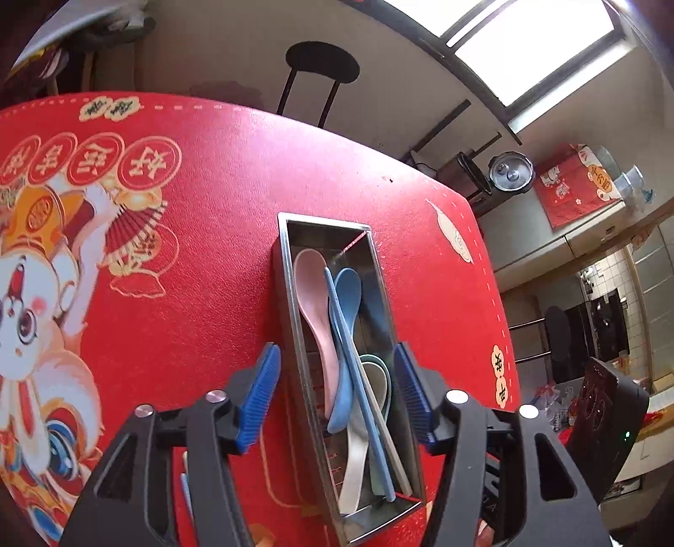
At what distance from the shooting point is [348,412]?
0.627 feet

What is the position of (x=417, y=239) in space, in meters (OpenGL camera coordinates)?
(0.121, 0.060, -0.362)

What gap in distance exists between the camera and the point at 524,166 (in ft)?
3.272

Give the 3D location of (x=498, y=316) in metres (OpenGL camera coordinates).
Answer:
(0.313, -0.069, -0.423)

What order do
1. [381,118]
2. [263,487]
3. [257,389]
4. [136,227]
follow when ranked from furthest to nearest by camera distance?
[381,118]
[136,227]
[263,487]
[257,389]

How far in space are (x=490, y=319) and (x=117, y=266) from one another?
1.719 ft

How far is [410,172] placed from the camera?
437 mm

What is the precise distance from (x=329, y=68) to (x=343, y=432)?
856 millimetres

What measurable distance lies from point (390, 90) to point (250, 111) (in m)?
0.908

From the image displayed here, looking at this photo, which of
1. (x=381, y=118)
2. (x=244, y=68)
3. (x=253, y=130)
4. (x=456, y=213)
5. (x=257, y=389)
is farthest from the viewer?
(x=381, y=118)

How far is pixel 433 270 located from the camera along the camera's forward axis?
1.162 ft

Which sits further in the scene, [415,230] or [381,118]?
[381,118]

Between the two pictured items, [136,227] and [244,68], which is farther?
[244,68]

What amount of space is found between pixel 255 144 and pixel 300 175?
70 mm

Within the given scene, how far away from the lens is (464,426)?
0.205ft

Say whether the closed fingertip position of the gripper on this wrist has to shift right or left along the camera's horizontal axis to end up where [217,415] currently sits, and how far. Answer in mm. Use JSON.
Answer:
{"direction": "left", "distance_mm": 37}

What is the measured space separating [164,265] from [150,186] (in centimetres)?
8.7

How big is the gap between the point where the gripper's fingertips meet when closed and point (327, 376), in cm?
7.8

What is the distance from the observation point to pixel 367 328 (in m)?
0.243

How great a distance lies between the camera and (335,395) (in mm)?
191

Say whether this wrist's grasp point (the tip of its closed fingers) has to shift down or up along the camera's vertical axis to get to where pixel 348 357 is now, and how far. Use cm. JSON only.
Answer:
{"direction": "down", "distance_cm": 2.8}

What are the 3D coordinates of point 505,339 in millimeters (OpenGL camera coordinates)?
(327, -114, -409)

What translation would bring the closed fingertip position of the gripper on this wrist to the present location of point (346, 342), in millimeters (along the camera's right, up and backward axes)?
(10, -16, -77)

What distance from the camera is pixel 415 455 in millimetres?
183

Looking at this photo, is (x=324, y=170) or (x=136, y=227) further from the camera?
(x=324, y=170)

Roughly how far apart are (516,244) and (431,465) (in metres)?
1.625

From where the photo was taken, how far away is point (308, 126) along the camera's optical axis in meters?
0.340
